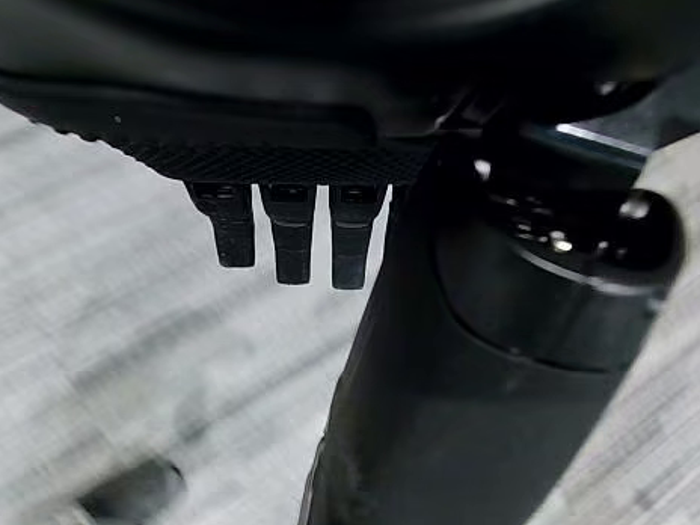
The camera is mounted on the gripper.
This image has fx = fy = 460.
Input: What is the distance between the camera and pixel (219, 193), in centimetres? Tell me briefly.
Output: About 12.6 centimeters.
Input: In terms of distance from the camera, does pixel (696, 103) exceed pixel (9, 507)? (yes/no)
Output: no
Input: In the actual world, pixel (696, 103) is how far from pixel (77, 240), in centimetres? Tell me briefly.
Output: Just about 61.7 centimeters.
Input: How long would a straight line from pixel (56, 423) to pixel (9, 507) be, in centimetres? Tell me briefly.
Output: ~10.0 centimeters
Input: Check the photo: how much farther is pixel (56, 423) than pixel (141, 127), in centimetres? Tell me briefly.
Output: Estimated 46.4 centimeters.
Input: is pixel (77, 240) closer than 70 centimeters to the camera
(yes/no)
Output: yes
